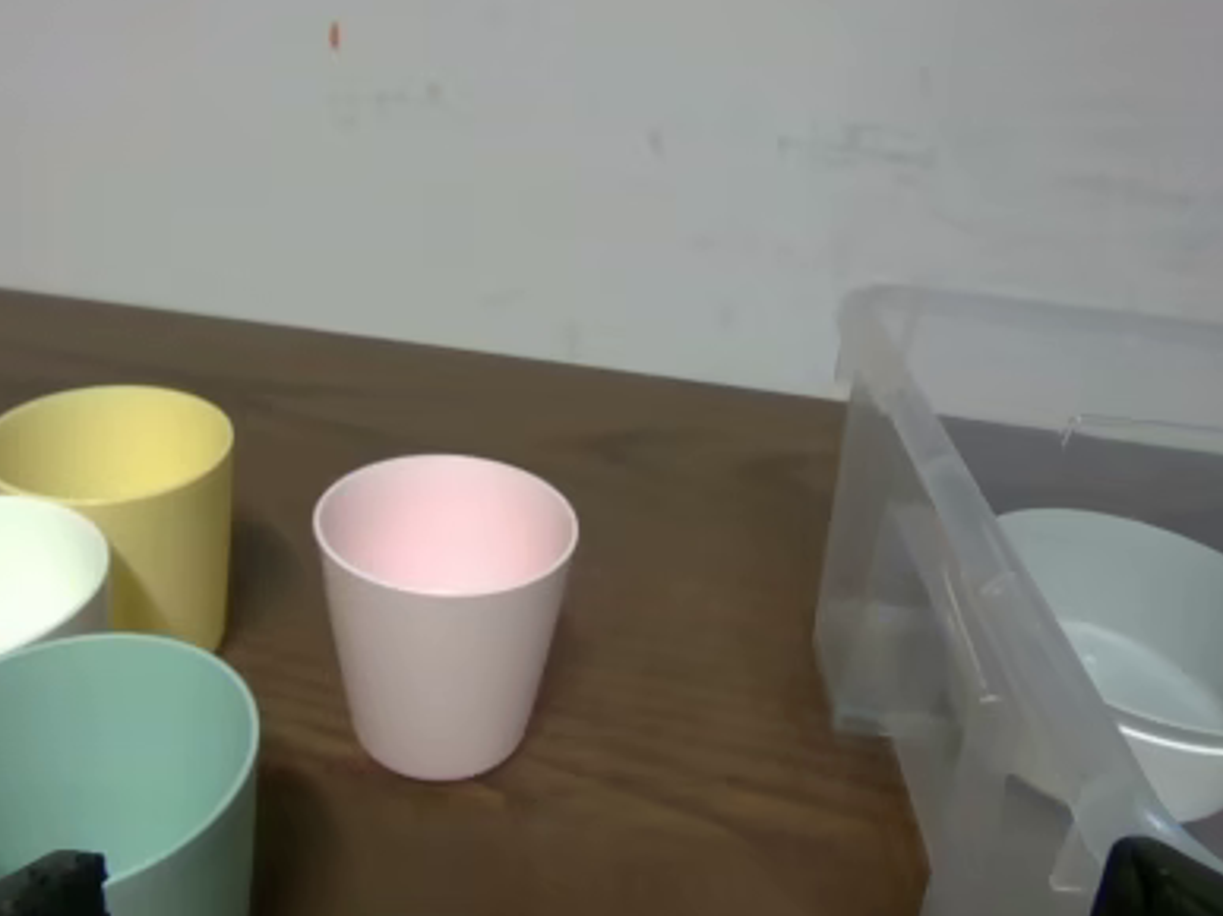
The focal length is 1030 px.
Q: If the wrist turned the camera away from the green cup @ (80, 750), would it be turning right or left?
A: Right
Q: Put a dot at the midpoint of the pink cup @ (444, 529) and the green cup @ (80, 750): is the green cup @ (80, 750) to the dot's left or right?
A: Left
